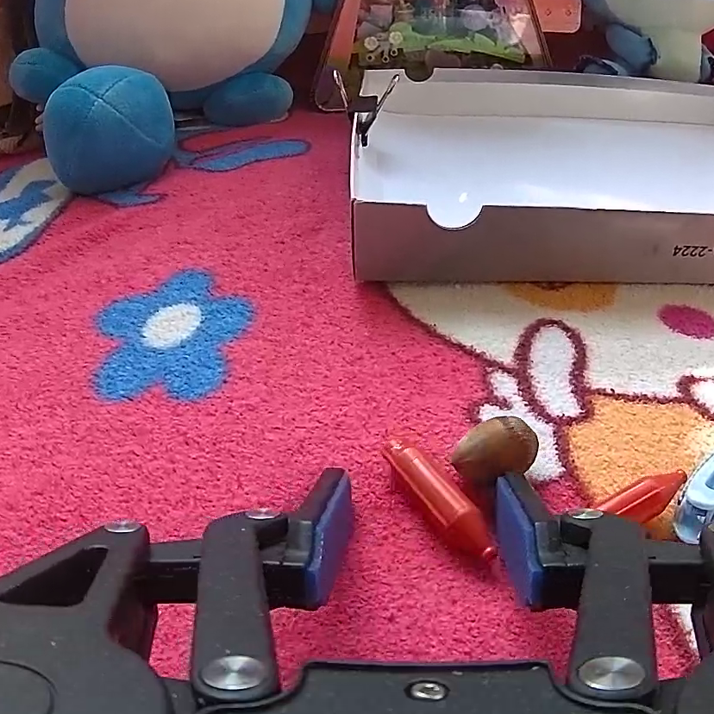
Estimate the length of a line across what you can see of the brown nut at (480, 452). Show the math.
Actual span ≈ 2.4 cm
Endpoints: (450, 461), (536, 437)
Apparent span = √((536 - 450)² + (461 - 437)²) = 89 px
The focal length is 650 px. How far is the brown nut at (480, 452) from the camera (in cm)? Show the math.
Depth = focal length × actual span / apparent span = 650 × 2.4 / 89 = 17.5 cm
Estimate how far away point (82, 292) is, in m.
0.25
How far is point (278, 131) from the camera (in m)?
0.41
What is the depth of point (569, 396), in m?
0.21
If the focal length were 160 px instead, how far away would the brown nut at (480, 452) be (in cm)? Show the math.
Depth = focal length × actual span / apparent span = 160 × 2.4 / 89 = 4.3 cm
